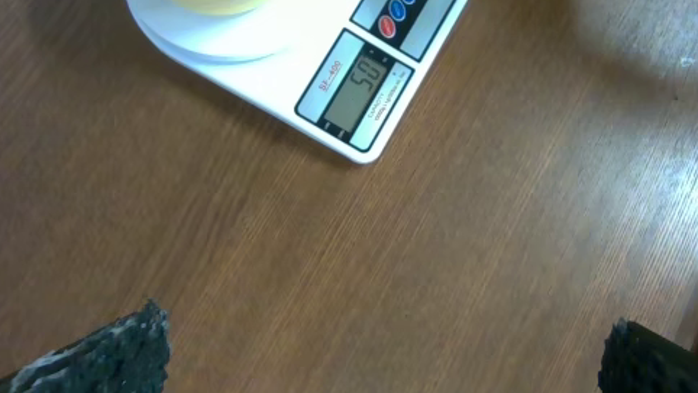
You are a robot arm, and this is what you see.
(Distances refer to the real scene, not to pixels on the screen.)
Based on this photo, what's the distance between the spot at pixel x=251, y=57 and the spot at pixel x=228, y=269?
approximately 13.7 cm
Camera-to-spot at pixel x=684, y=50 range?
approximately 32.4 cm
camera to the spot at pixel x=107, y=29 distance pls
approximately 34.3 cm
